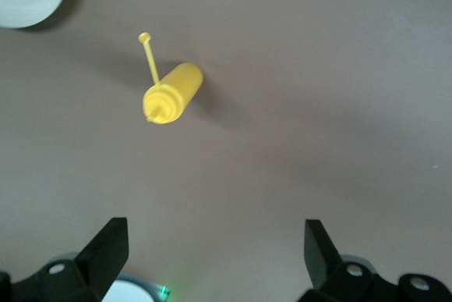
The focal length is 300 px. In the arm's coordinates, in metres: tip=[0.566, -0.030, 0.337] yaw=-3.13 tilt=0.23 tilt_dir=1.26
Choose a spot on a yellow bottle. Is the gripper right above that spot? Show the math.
Yellow bottle: at (171, 93)
Going straight down, the gripper lands at: (245, 83)
Error right in the image ≈ -0.080 m
Error up in the image ≈ 0.020 m (measured in the arm's xy plane; from this camera angle, the point appears below the landing spot)
Image right, in the arm's axes = (cos(yaw), sin(yaw)) = (cos(-3.13), sin(-3.13)) = (-1.000, -0.012)
Image up, in the arm's axes = (-sin(yaw), cos(yaw)) = (0.012, -1.000)
Move = error right × image right + error up × image up = -0.080 × (-1.000, -0.012) + 0.020 × (0.012, -1.000) = (0.080, -0.019) m
New position = tip + move = (0.566, -0.030) + (0.080, -0.019) = (0.646, -0.049) m
Length of the move = √(0.080² + (-0.019)²) = 0.082 m
Lined up (within 0.02 m)? 0.082 ≥ 0.02, so no
